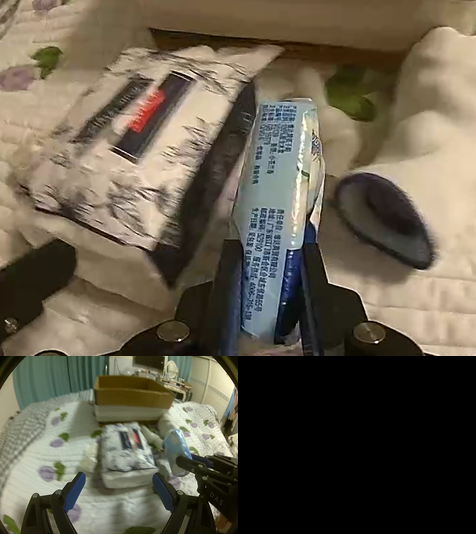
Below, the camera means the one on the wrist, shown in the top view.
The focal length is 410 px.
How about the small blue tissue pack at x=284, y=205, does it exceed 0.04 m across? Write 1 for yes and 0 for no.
0
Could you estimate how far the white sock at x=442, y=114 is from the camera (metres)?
0.172
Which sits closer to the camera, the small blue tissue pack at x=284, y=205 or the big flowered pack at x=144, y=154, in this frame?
small blue tissue pack
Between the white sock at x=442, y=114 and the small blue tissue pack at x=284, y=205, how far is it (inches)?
4.0
